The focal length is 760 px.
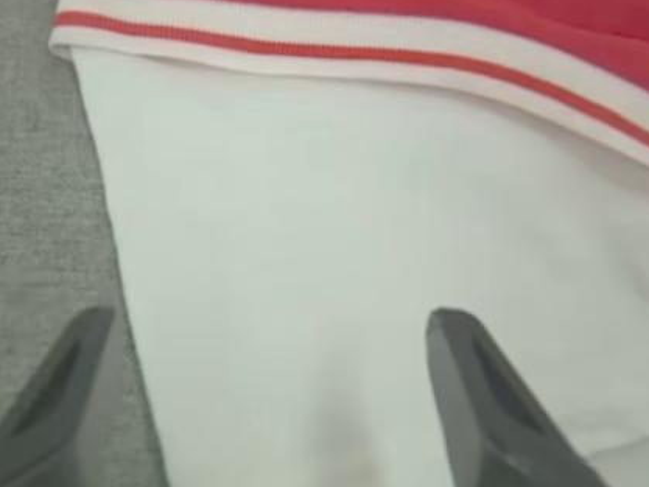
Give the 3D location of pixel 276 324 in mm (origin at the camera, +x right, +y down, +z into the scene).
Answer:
(-9, 15, 139)

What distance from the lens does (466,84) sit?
17.2 centimetres

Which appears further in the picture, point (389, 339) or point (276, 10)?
point (276, 10)

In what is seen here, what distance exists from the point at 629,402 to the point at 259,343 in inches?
2.80

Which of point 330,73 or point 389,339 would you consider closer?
point 389,339

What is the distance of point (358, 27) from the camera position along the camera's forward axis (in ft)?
0.58

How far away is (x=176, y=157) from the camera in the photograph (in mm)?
156

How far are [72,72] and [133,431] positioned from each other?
8.7 centimetres

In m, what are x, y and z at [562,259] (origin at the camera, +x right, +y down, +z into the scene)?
(0.049, 0.003, 0.164)

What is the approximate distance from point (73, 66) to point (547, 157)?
0.351 ft

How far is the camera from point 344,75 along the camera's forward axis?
173 millimetres

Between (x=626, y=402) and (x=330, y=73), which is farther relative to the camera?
(x=330, y=73)

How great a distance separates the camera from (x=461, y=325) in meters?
0.10

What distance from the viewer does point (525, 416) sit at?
0.09 meters

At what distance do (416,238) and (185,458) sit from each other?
6.6cm

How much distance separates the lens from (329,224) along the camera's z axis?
0.15 meters

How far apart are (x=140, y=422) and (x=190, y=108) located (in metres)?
0.07

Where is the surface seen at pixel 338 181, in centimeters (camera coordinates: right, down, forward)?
(0.3, -1.3, 16.1)

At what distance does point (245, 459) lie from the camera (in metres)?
0.12

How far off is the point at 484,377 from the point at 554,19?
118 mm

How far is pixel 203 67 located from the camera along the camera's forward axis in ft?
0.57
